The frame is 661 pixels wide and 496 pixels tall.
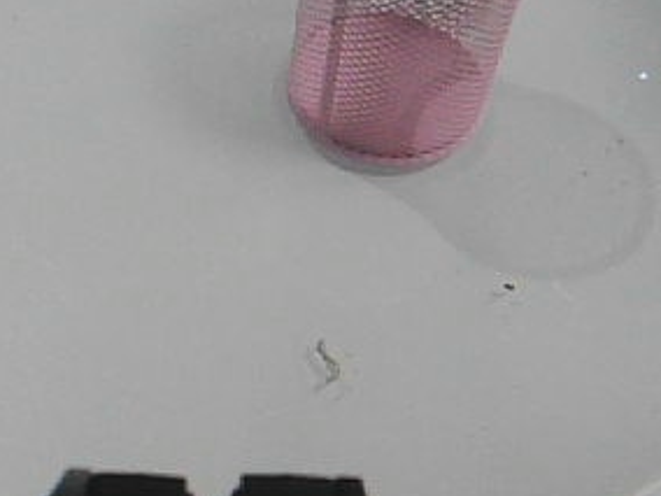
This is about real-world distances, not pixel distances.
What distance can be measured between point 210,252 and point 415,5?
116 millimetres

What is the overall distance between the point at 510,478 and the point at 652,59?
208 millimetres

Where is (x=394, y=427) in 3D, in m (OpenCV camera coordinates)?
(0.022, 0.061, 0.391)

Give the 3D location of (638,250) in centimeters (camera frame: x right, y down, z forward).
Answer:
(11.5, 0.1, 44.5)

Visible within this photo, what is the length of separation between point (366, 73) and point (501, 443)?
138 millimetres

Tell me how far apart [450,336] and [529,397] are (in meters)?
0.034

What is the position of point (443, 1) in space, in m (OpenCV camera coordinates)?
(0.036, -0.079, 0.377)

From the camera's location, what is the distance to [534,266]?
1.428 feet

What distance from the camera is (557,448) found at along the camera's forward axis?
1.293 feet

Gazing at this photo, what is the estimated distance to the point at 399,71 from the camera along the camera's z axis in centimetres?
41.0

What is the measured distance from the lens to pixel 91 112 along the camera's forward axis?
0.454m

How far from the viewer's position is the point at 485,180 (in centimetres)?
45.6

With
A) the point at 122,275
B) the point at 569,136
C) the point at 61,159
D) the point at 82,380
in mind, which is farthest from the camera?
the point at 569,136

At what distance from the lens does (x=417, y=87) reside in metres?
0.416

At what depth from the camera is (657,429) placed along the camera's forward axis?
0.403 meters

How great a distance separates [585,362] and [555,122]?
0.362ft

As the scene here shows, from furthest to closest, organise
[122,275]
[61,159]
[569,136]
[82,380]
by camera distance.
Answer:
[569,136], [61,159], [122,275], [82,380]

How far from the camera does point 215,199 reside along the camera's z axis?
437 mm

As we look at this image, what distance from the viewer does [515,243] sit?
440mm

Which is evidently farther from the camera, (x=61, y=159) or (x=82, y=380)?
(x=61, y=159)

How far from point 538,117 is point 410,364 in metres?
0.131

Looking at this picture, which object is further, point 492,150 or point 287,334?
point 492,150

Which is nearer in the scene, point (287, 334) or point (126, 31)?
point (287, 334)
